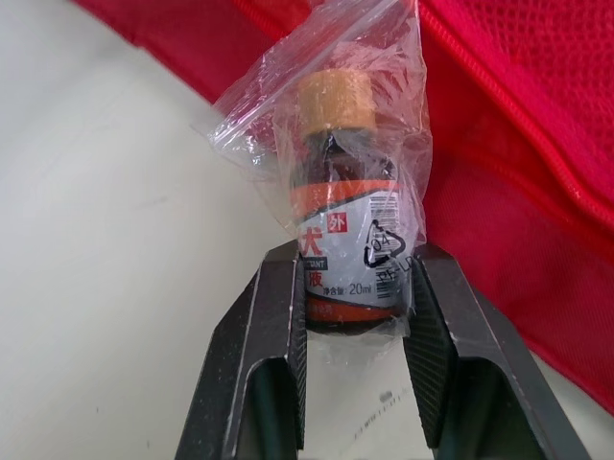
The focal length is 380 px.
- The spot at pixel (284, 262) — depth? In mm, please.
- The camera is 76 mm from the spot at pixel (284, 262).
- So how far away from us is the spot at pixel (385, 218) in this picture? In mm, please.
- Depth: 78 mm.
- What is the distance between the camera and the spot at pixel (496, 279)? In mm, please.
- That's 109 mm.
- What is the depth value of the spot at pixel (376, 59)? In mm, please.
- Its depth is about 85 mm.
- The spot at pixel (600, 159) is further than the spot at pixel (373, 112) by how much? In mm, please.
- 22 mm, approximately.
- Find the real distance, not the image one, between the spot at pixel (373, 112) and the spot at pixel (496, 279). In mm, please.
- Just about 63 mm.
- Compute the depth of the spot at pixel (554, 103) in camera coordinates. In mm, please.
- The camera is 108 mm from the spot at pixel (554, 103).
